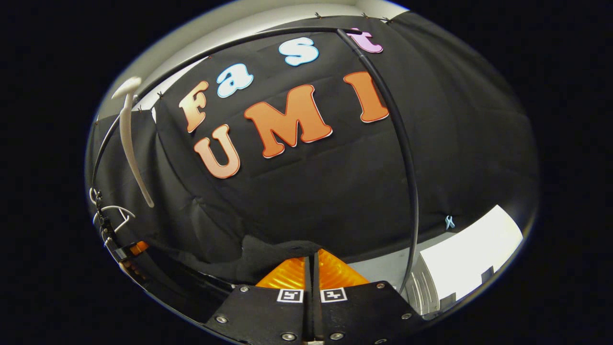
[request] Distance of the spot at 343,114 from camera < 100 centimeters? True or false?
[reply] true
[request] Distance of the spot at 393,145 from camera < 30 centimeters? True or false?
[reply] false
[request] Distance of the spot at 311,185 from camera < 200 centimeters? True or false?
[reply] true
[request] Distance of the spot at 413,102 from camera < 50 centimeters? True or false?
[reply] false
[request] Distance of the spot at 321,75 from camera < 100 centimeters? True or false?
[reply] true
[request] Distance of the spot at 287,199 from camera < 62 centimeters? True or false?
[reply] false
